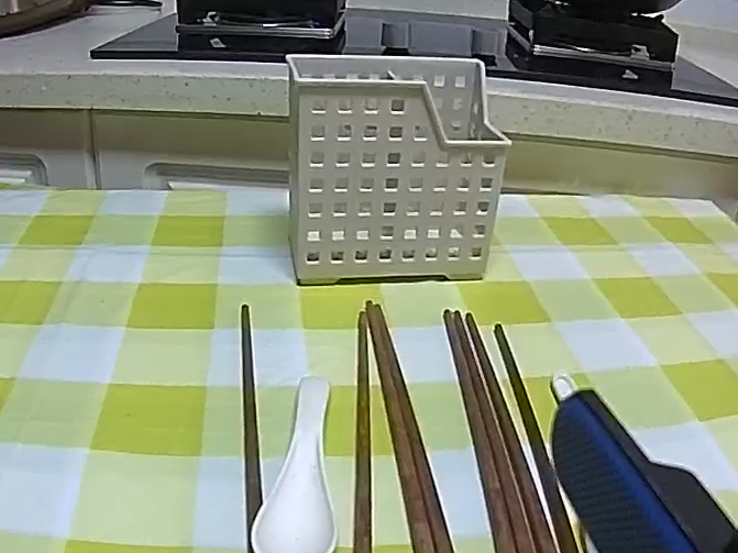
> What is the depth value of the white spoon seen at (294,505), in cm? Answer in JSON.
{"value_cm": 27.5}
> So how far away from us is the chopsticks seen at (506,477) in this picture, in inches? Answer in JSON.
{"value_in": 11.7}
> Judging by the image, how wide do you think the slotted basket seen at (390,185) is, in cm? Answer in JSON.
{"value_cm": 15.0}
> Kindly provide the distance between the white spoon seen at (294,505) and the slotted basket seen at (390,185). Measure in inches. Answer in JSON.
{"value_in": 9.4}
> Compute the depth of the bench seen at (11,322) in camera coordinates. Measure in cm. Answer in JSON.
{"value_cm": 42.6}
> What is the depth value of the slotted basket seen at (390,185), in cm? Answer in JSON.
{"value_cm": 45.0}
